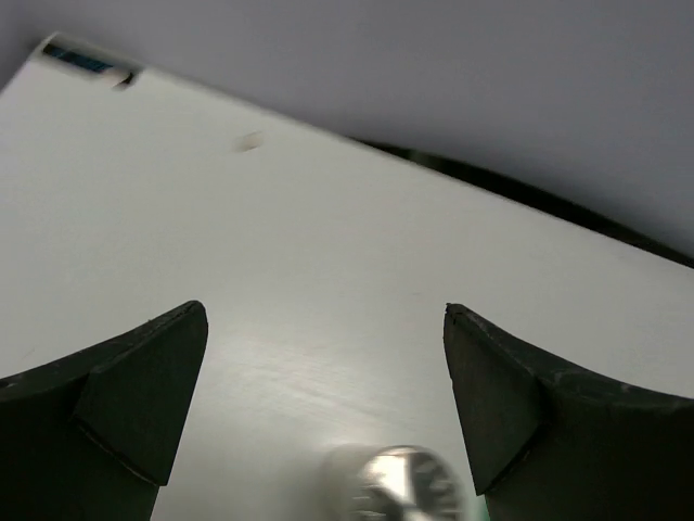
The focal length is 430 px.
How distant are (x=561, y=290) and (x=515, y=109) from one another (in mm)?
228

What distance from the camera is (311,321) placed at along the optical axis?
45.0 cm

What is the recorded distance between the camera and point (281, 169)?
0.512 metres

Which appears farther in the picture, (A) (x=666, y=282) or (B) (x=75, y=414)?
(A) (x=666, y=282)

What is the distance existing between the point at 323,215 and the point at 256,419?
9.24 inches

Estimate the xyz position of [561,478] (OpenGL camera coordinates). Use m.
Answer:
(0.037, -0.036, -0.070)

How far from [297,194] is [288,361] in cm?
19.5

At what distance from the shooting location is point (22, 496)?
0.067m

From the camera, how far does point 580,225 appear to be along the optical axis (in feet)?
2.057

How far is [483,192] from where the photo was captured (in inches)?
22.16

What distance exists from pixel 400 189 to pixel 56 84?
42.7cm

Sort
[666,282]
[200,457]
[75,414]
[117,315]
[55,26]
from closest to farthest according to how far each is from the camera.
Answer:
[75,414] → [200,457] → [117,315] → [55,26] → [666,282]

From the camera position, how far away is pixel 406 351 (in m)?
0.458

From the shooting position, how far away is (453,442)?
0.432m

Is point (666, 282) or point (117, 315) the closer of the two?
point (117, 315)

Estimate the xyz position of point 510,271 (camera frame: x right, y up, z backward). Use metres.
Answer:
(0.212, -0.009, -0.525)

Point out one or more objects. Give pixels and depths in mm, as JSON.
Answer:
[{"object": "blurred silver lid", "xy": [396, 483], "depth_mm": 263}]

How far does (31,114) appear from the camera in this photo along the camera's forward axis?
0.473 metres
